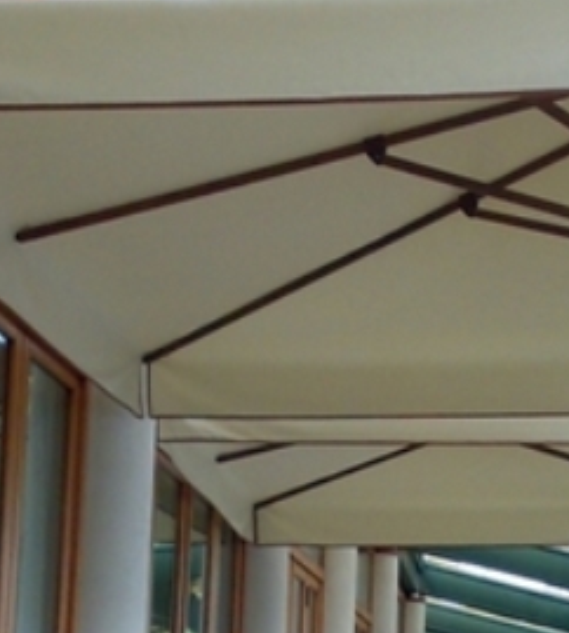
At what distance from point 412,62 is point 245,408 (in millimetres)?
3063

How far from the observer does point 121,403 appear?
620 centimetres

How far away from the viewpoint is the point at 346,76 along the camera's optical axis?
346cm

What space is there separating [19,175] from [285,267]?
3.67 feet

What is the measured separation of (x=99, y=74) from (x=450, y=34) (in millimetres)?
727

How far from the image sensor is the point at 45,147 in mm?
4622

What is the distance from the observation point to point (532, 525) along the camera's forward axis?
9482mm

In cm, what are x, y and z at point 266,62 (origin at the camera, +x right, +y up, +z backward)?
(-3, 52, -351)

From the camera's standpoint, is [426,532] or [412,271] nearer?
[412,271]

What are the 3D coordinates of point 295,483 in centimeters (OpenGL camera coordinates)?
(6, -90, -901)

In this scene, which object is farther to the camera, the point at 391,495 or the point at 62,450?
the point at 391,495

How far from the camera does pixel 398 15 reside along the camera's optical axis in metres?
3.46

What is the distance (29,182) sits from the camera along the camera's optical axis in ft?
15.8

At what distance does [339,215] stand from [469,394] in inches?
48.0

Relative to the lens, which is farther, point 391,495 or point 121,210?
point 391,495

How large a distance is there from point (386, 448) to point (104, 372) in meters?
2.80

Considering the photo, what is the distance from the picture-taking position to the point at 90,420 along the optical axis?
6.59m

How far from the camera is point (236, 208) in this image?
5.17 metres

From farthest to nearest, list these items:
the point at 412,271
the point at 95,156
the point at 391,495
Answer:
the point at 391,495 → the point at 412,271 → the point at 95,156

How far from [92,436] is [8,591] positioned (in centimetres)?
96

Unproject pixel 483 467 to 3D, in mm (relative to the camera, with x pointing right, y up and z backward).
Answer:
(1044, -790, -8734)

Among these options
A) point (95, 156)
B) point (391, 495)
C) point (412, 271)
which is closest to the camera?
point (95, 156)

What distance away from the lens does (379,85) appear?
11.3 ft
